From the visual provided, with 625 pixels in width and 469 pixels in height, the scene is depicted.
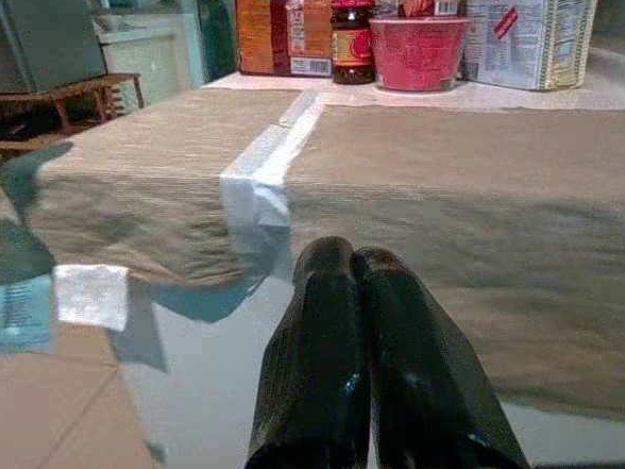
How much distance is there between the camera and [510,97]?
49.4cm

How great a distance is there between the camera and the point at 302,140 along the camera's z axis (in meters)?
0.354

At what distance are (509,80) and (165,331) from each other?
1.662 feet

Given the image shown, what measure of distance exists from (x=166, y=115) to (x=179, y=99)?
3.20 inches

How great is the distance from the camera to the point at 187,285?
34.8 centimetres

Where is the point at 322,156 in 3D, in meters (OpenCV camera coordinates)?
(0.008, -0.057, 0.316)

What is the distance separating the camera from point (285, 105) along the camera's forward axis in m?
0.479

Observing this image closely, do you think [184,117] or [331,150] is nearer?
[331,150]

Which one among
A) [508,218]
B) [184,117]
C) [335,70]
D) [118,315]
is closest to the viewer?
[508,218]

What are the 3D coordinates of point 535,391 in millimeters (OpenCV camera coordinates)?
(163, 115, 311)

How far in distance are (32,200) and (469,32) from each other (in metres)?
0.549

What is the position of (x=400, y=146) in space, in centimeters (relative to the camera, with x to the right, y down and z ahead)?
(6.9, -6.9, 33.3)

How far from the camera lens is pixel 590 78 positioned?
0.561m

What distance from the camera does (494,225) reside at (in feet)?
0.848

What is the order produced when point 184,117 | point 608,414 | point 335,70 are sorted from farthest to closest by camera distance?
point 335,70 > point 184,117 > point 608,414

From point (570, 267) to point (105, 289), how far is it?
342mm

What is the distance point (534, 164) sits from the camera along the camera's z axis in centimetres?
28.7

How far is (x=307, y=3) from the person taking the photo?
0.625m

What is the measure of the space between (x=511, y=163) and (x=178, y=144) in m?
0.258

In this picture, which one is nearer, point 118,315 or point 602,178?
point 602,178

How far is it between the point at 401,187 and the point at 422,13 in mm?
335

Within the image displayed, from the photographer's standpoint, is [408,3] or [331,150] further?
[408,3]

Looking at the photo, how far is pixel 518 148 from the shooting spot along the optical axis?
1.040 ft
